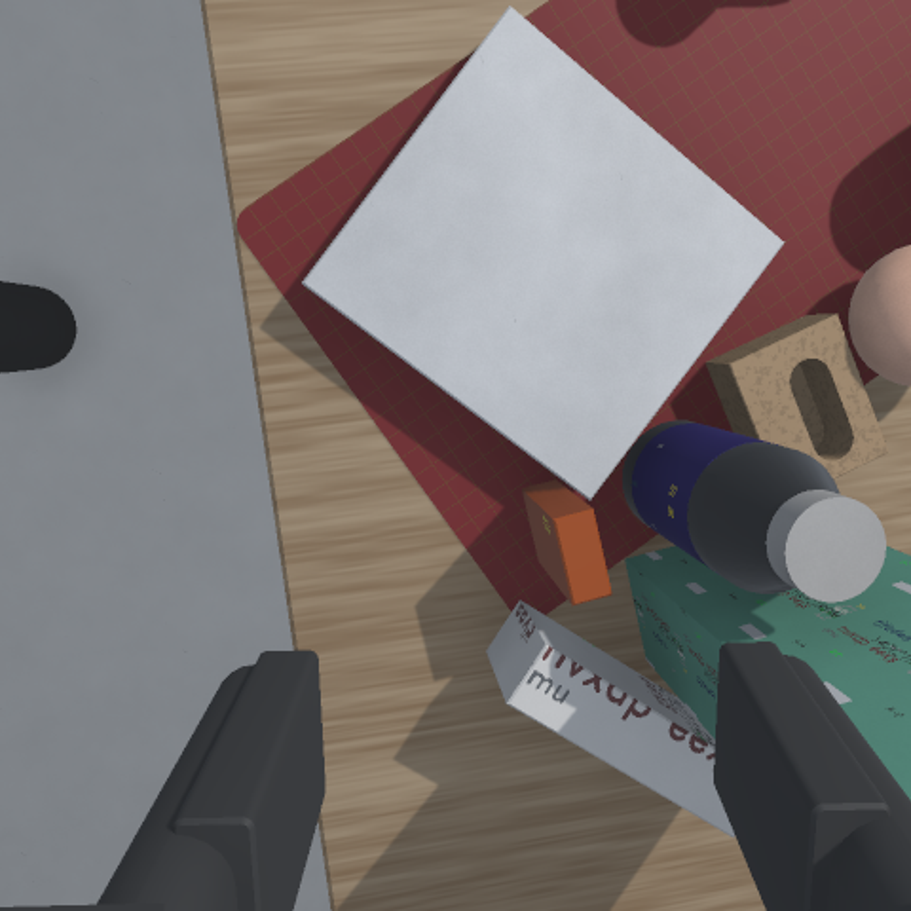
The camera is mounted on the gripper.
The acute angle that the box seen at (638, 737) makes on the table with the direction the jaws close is 34 degrees.
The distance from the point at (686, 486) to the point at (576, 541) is 4.2cm.
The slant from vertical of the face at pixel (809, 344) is 90 degrees.
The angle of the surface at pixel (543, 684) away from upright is 90 degrees.
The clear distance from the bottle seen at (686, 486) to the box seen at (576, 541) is 2.7cm.
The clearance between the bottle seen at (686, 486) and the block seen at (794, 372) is 0.5cm.
